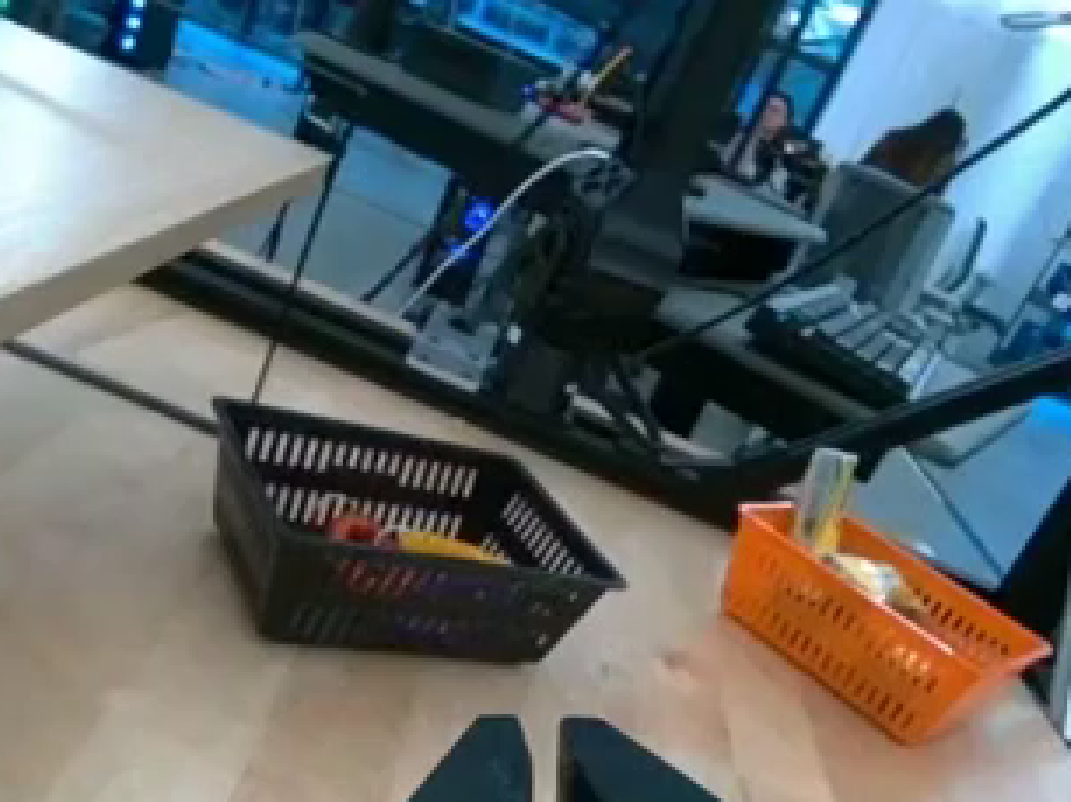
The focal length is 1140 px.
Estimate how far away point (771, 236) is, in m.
1.340
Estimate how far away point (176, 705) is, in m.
0.376
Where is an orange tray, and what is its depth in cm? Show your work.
Location: (908, 670)
Edge pixels: (735, 534), (987, 700)
Size in the image = sqrt((987 - 735)**2 + (700 - 534)**2) = 302 px
Actual size ~ 14.6 cm
Depth = focal length * actual size / size in the image = 1140 * 14.6 / 302 = 55.1 cm
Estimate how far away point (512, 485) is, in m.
0.535
